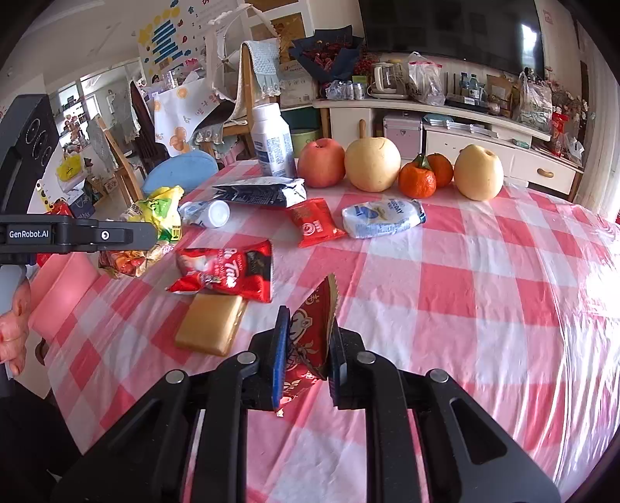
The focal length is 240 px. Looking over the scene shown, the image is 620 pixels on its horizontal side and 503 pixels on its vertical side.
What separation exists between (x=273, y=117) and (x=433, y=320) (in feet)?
1.027

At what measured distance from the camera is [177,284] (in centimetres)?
19.7

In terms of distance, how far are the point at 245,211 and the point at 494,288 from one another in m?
0.324

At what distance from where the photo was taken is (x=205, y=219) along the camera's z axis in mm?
291

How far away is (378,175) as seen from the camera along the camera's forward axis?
28.7 cm

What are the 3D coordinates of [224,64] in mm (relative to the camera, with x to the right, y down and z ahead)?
(-522, -1183, 1071)

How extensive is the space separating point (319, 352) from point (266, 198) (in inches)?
9.42

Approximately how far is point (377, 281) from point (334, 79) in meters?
1.363

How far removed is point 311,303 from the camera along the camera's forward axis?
0.112 meters

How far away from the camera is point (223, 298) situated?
0.663 feet

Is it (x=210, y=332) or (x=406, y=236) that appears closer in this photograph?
(x=210, y=332)

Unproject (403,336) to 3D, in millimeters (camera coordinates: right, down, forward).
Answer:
(73, 64, 162)

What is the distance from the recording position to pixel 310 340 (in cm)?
9.6

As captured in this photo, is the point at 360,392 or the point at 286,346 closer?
the point at 360,392

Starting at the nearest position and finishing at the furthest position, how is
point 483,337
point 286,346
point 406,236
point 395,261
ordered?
point 286,346 → point 483,337 → point 395,261 → point 406,236

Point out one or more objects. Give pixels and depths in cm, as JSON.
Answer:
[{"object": "red wrapper", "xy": [312, 333], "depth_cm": 9.8}, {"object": "gold packet", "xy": [211, 325], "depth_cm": 18.2}]

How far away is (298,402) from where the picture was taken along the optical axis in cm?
13.8

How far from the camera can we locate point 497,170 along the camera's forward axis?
0.752 ft
